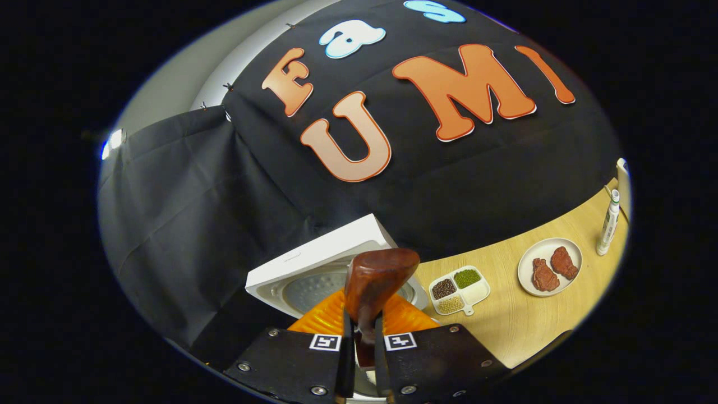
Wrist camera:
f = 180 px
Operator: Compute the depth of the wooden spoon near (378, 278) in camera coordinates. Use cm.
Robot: 7.5
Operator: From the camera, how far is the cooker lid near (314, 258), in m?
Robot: 0.170
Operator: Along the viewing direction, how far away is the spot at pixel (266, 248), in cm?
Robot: 66.1
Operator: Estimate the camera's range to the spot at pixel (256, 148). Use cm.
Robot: 76.7
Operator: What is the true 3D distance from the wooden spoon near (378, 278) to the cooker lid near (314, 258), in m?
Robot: 0.113
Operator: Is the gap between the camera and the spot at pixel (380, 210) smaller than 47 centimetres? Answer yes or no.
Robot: no
